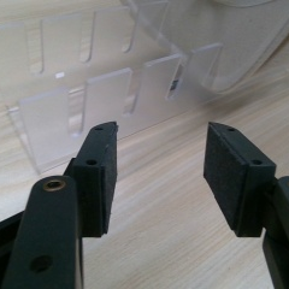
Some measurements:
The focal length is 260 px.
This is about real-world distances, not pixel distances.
distance from point (44, 56) to point (265, 26) = 5.7 inches.
camera-nearest of point (44, 56) and point (60, 119) = Point (60, 119).
point (167, 175) depth from viewpoint = 7.7 inches.
point (265, 26) camera range = 5.6 inches.
farther object (point (273, 186) | point (61, 40)) = Point (61, 40).
depth to point (100, 253) = 6.1 inches.
distance between point (273, 186) and point (100, 253) = 4.4 inches.
